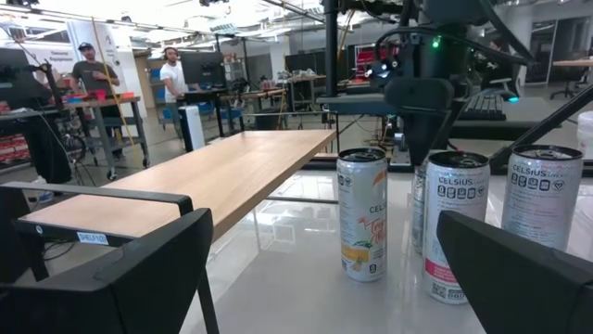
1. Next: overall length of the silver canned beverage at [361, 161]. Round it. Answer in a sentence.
From one end to the other, the silver canned beverage at [361, 161] is roughly 16 centimeters.
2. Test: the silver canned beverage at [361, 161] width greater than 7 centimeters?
Nope.
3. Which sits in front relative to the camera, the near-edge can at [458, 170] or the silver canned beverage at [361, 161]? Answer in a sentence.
Comparing how far the near-edge can at [458, 170] and the silver canned beverage at [361, 161] are from the camera, the nearer is the near-edge can.
